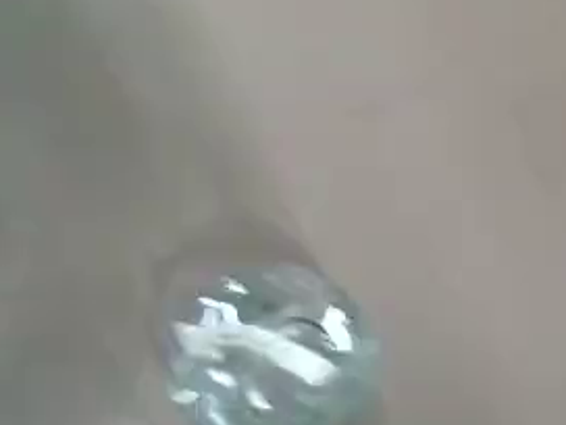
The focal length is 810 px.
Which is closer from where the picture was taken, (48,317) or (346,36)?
(48,317)

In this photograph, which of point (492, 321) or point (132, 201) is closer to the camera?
point (132, 201)

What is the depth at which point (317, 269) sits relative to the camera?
1.165ft

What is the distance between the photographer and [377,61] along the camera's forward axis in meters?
0.374

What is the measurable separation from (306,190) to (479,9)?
129mm

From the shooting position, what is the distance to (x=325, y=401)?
1.151 feet

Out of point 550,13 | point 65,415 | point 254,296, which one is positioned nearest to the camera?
point 65,415

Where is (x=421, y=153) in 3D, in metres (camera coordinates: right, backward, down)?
(0.065, -0.379, -0.027)

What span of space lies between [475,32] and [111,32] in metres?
0.171

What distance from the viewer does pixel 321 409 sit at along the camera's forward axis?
0.349 m

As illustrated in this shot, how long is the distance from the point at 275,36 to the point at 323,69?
0.025 meters

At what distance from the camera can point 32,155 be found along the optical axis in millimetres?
318

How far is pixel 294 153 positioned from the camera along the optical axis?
1.167 feet

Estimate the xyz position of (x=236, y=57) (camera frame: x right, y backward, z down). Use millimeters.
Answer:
(-18, -350, -64)

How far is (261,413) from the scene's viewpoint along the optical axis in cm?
34.0

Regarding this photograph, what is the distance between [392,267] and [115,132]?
13.3cm

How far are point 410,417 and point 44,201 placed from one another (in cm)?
18.4

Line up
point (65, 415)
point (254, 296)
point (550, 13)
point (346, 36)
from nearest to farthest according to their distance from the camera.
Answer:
1. point (65, 415)
2. point (254, 296)
3. point (346, 36)
4. point (550, 13)

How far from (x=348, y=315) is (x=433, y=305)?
0.045 meters

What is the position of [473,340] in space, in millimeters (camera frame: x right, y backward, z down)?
(92, -380, 62)

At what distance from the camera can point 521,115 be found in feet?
1.314

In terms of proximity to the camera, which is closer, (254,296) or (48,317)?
(48,317)

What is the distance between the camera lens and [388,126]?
14.70 inches
